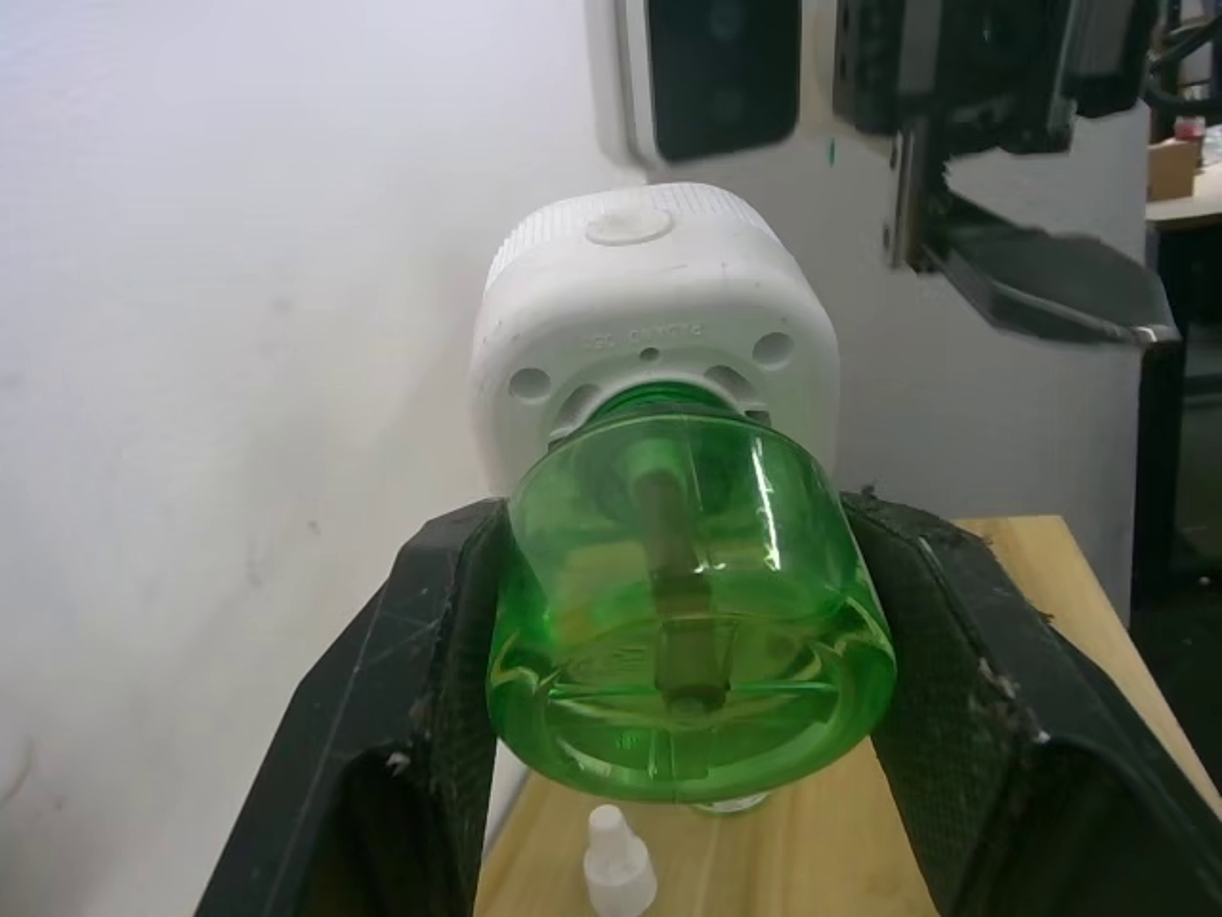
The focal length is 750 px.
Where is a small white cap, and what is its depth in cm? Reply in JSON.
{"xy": [615, 862], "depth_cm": 27.6}
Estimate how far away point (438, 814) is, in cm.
6.1
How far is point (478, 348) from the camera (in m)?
0.104
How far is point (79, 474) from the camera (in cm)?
18.4
